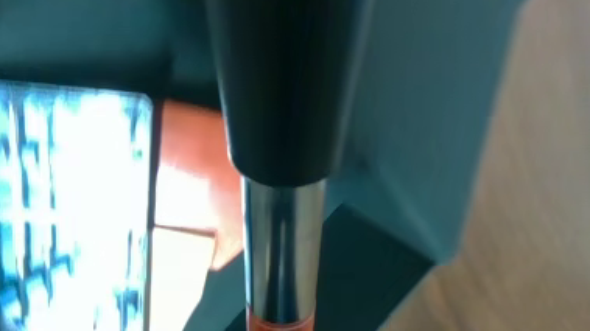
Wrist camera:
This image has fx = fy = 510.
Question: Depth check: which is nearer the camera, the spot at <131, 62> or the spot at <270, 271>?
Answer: The spot at <270, 271>

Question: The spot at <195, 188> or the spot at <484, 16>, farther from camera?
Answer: The spot at <484, 16>

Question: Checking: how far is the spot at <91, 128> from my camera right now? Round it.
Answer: 0.19 metres

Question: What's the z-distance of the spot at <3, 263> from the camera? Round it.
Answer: 0.19 metres

